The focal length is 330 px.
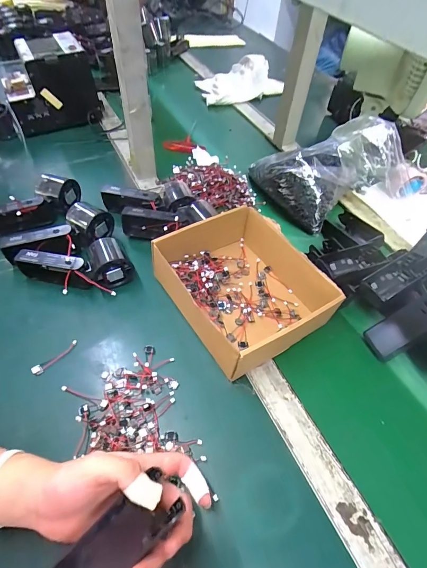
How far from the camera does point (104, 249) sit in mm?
496

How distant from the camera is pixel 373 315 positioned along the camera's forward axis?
1.582 ft

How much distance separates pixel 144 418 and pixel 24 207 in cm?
38.7

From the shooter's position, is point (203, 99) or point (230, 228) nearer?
point (230, 228)

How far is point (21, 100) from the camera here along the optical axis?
674 millimetres

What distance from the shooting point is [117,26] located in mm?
442

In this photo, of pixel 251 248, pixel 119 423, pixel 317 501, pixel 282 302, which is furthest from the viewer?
pixel 251 248

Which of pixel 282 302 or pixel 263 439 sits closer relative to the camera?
pixel 263 439

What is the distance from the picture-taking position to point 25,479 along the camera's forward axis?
0.278 metres

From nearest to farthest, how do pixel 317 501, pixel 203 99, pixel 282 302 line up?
pixel 317 501, pixel 282 302, pixel 203 99

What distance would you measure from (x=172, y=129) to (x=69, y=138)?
0.795ft

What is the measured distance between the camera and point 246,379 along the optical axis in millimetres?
418

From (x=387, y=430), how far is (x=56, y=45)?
2.762 ft

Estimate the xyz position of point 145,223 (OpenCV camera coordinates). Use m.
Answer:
(-0.113, -0.100, 0.551)

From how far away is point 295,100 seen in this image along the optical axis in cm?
66.0

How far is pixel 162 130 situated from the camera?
2.720 ft

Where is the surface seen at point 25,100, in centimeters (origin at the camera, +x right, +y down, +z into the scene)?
(-38.2, -37.5, 67.3)

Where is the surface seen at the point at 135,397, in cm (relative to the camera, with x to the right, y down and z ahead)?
(-9.4, 13.7, 40.0)

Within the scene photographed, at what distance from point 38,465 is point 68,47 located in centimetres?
69.7

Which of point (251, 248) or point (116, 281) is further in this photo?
point (251, 248)

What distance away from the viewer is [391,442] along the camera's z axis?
39.4 cm

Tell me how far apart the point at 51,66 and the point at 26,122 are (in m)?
0.175

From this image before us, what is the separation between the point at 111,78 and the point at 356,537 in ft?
3.542
